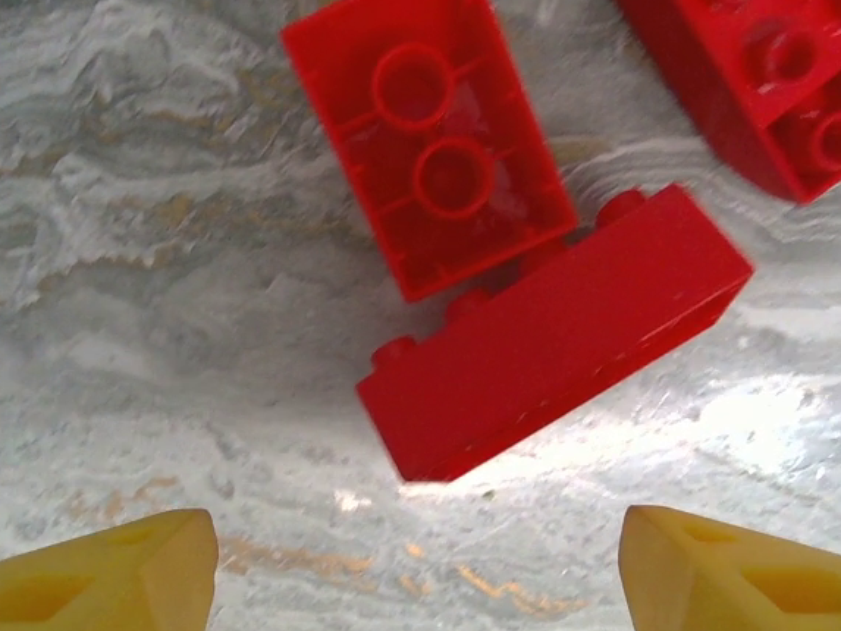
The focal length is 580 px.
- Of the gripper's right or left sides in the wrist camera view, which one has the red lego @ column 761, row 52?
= right
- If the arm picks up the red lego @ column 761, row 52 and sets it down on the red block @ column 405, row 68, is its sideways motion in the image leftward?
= yes
